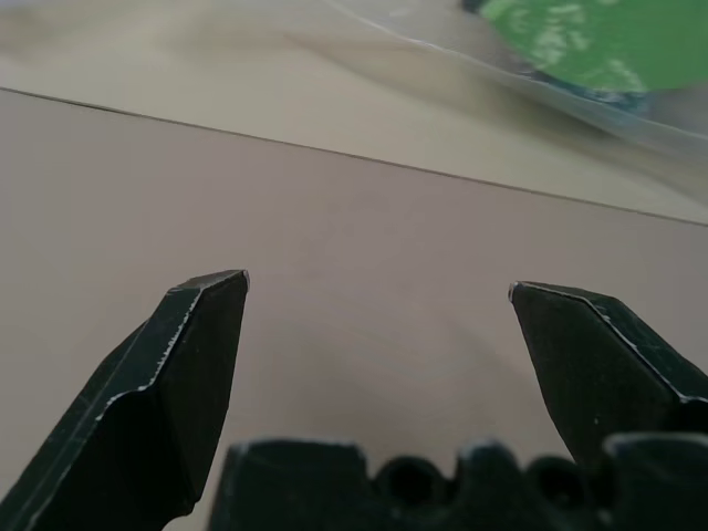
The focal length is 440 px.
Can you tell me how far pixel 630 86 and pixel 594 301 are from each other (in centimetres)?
18.6

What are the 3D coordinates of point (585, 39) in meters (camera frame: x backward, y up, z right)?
(-0.206, 0.107, 0.113)

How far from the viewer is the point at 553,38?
208 millimetres

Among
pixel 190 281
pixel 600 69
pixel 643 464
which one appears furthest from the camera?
pixel 600 69

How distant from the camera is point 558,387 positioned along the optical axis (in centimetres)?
8.1

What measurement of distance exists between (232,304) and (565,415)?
0.220 ft

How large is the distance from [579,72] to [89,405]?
23.8 cm

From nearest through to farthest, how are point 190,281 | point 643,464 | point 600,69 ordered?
point 643,464 < point 190,281 < point 600,69

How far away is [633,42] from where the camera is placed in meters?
0.20

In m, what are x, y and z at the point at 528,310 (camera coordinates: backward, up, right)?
(-0.096, -0.010, 0.039)

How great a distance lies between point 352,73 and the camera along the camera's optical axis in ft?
0.90

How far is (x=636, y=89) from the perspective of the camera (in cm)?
20.7

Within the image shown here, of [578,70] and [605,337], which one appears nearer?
[605,337]

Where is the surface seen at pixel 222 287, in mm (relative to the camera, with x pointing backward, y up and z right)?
(-82, -4, -24)

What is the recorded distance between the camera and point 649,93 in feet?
0.68

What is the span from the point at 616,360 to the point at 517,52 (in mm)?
193

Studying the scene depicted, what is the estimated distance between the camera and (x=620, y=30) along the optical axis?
0.667ft

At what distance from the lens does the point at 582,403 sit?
74 mm

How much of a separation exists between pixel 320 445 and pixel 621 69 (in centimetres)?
23.3

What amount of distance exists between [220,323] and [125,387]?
0.082 feet

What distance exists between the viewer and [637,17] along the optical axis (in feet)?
0.66

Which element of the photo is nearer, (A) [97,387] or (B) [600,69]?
(A) [97,387]
